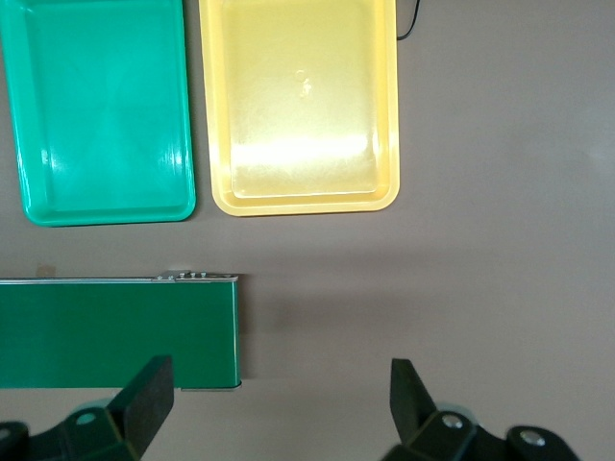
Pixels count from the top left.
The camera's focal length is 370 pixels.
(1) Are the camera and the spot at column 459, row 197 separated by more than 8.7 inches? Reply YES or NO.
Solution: YES
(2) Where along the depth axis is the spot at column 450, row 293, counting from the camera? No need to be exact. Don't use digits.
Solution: twenty-two inches
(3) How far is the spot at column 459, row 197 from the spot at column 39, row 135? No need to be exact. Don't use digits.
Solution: twenty-five inches
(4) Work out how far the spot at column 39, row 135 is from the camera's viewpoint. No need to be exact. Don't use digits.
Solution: twenty-one inches
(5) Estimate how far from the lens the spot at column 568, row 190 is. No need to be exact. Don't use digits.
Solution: twenty-one inches
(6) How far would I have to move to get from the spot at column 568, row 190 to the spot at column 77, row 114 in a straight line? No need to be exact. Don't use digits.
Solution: twenty-nine inches
